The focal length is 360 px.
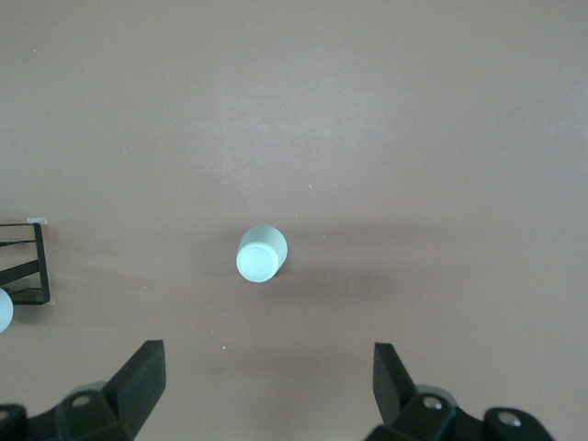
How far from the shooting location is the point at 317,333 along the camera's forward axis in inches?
22.75

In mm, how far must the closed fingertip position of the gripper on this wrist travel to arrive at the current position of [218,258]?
413

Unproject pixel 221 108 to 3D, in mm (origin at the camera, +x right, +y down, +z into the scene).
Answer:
(-110, -168, 527)

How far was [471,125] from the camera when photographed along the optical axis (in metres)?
0.53

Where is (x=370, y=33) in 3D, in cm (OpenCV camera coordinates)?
(10.7, -27.2, 50.9)

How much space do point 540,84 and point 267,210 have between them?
0.44 m

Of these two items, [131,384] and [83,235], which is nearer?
[131,384]

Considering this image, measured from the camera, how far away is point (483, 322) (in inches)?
22.51

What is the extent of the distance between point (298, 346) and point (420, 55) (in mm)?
485

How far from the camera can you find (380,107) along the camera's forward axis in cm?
52.4

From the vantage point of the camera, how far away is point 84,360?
1.933 ft

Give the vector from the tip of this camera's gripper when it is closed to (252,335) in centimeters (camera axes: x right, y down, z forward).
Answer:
(-6.1, 12.6, 41.5)

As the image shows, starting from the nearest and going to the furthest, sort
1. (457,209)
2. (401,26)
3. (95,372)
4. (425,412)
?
1. (425,412)
2. (401,26)
3. (457,209)
4. (95,372)

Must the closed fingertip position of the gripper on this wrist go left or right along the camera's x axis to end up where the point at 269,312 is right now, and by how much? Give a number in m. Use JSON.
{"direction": "left", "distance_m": 0.032}

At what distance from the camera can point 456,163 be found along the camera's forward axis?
535 millimetres

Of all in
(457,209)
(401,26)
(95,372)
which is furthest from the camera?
(95,372)

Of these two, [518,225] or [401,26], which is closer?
[401,26]

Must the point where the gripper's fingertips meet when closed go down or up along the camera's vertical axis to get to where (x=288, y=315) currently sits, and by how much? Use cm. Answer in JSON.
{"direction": "down", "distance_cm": 9.1}

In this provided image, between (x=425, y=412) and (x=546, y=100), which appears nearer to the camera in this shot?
(x=425, y=412)

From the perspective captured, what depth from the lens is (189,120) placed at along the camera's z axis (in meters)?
0.53

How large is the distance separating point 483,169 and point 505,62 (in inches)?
6.16

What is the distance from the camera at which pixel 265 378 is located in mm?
590

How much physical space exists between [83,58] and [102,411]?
22.46 inches

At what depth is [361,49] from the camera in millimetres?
512

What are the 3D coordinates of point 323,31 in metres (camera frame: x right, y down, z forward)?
(0.040, -0.274, 0.509)

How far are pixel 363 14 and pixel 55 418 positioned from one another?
0.56m

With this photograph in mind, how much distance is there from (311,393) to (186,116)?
0.49m
